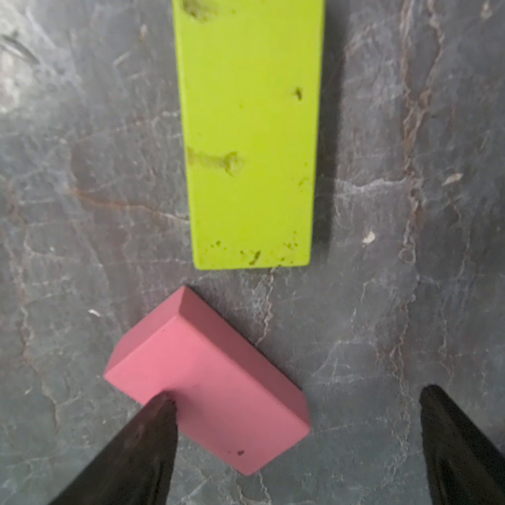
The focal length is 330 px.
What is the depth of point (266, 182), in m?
0.078
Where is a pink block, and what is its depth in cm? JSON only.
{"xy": [180, 354], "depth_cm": 9.1}
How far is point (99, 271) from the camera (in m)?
0.095
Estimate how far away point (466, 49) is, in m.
0.088
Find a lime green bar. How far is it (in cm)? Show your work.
Position in the image: (247, 10)
Edge pixels: (181, 113), (318, 108)
Span in the image = √((318 - 181)² + (113 - 108)²) = 137 px
True span ≈ 2.9 cm
Depth = focal length · true span / span in the image = 330 · 2.9 / 137 = 7.0 cm
